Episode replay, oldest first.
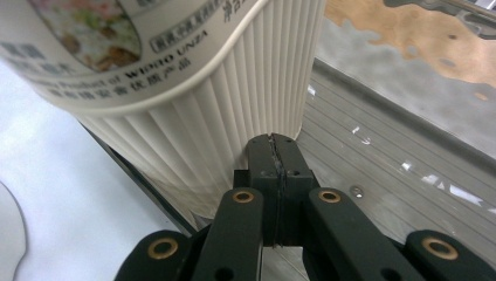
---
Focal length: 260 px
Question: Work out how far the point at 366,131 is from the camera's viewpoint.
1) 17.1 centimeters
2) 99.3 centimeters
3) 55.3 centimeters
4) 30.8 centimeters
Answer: 1

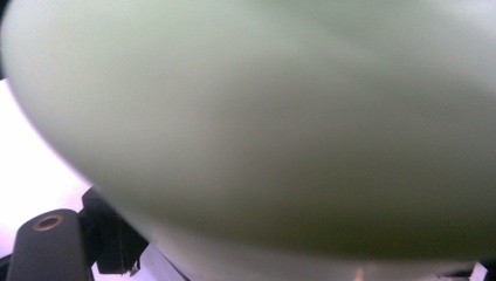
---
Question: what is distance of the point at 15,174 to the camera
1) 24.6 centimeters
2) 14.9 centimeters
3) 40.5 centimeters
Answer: 1

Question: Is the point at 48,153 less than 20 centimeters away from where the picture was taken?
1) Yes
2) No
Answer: 2

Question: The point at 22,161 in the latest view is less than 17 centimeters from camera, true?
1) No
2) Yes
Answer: 1

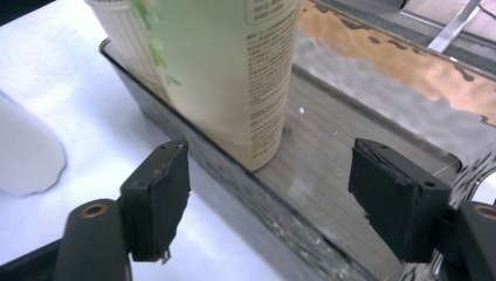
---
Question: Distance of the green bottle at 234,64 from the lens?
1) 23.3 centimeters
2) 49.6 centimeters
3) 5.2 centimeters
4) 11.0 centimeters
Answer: 4

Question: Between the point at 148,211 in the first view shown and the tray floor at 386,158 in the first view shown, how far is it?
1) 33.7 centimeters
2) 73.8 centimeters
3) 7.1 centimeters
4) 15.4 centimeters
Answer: 4

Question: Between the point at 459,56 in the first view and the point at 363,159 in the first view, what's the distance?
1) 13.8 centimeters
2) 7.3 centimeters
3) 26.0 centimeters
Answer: 2

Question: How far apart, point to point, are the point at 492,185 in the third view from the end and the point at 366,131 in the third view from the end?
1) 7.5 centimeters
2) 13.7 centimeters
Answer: 1

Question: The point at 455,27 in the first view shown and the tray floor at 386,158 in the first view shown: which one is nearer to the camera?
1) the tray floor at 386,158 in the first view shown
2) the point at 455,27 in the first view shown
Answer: 2

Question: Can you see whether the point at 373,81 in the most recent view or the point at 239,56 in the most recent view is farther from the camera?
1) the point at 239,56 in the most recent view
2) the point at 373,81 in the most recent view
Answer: 2

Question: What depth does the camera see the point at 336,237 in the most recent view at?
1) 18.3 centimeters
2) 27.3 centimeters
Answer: 1

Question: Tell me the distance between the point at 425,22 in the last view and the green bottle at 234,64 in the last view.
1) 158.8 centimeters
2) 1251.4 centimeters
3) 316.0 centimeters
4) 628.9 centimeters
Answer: 1

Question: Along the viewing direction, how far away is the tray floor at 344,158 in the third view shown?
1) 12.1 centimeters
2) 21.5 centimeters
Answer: 2

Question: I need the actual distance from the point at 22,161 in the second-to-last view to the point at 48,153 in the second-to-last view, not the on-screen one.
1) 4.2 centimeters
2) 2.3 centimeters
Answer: 2

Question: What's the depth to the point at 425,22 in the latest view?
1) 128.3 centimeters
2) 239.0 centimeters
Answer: 1

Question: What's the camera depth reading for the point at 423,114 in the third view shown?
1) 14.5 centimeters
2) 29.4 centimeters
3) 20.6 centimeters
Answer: 3

